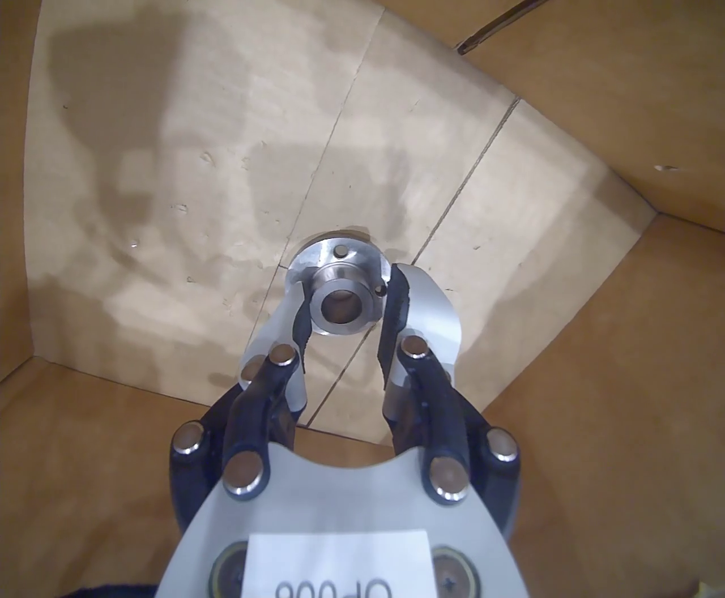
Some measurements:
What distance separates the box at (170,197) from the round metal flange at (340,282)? The Euclidean distance from the box at (170,197) to the round metal flange at (340,282) measures 8.1 cm.
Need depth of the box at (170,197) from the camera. The distance between the lens and the box at (170,197) is 11.4 cm.
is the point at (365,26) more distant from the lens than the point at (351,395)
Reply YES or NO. NO
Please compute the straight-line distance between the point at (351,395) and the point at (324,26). The Euclidean distance from the point at (351,395) to the point at (324,26) measures 18.6 cm.
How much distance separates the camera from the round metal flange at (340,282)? The round metal flange at (340,282) has a depth from the camera of 12.0 cm.
